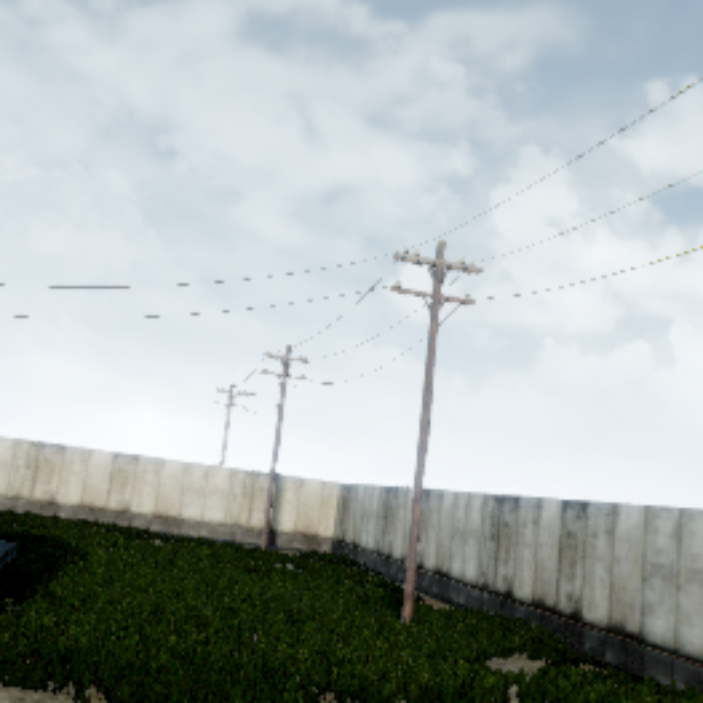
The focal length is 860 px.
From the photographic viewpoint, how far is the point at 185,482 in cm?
4335

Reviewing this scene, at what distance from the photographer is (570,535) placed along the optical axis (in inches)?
904

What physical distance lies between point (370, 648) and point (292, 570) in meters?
16.5

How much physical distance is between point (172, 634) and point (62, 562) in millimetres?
8439

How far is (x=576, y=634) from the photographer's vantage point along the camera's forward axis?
22.0 metres

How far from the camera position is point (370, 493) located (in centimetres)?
4010

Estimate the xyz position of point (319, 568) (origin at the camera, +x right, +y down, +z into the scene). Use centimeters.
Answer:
(-144, 818, 3294)

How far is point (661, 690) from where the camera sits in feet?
52.8

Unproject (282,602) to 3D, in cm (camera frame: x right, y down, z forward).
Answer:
(-192, 637, 2201)

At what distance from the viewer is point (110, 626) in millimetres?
15021

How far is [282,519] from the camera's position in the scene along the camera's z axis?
44482mm

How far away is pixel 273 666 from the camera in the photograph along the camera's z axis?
13539mm

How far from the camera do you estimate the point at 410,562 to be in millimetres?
21333

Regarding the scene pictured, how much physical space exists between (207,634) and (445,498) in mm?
16522

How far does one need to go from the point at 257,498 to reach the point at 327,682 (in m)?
30.9

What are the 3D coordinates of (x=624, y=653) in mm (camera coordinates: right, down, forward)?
(5873, 6654, 20044)
